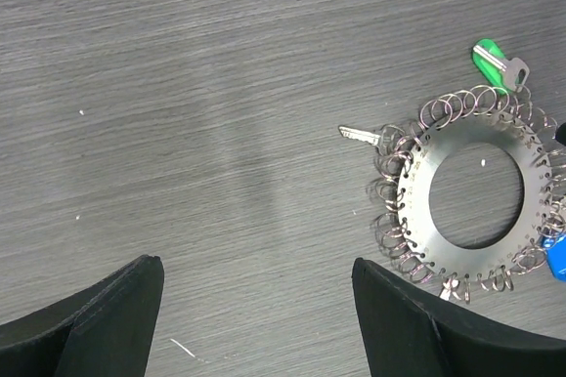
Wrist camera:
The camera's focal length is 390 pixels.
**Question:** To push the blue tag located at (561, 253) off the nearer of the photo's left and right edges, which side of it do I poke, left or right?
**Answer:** left

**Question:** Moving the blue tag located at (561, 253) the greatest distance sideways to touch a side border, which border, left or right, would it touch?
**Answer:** left

